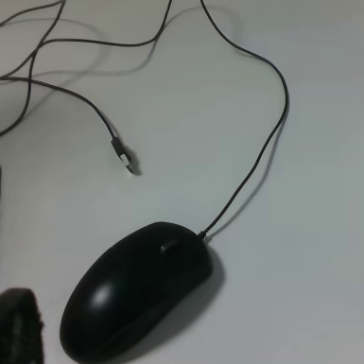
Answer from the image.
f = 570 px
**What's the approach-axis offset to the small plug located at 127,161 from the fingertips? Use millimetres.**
345 mm.

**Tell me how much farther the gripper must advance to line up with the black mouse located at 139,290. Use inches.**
8.4 in.

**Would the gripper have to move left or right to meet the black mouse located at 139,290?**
Left.

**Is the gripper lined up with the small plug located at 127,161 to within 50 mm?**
No.

